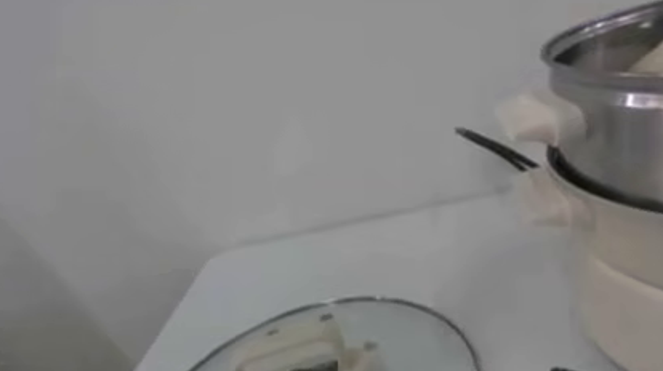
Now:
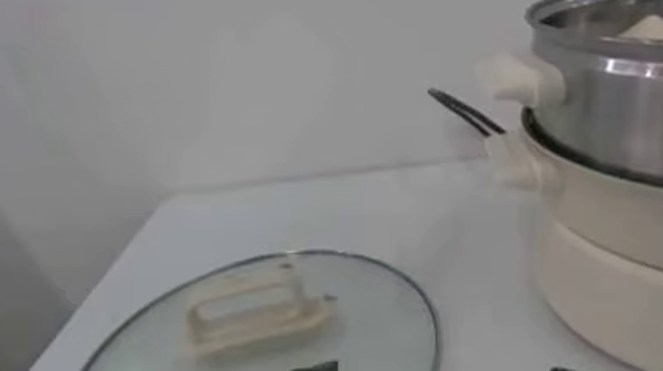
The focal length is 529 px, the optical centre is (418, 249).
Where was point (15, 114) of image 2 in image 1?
[71, 188]
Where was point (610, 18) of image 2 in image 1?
[630, 42]
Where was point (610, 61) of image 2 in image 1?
[630, 95]
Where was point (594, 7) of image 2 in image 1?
[611, 34]
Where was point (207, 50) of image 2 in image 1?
[241, 111]
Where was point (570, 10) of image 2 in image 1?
[587, 40]
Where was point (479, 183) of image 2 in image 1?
[514, 214]
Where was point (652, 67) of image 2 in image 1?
out of view
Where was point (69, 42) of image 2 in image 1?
[116, 117]
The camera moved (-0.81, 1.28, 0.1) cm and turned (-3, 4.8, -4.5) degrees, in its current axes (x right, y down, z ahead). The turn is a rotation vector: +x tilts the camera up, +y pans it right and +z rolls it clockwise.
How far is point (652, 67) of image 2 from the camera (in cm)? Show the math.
In image 1: out of view, so can't triangulate
Depth by eye ≈ 25.6 cm
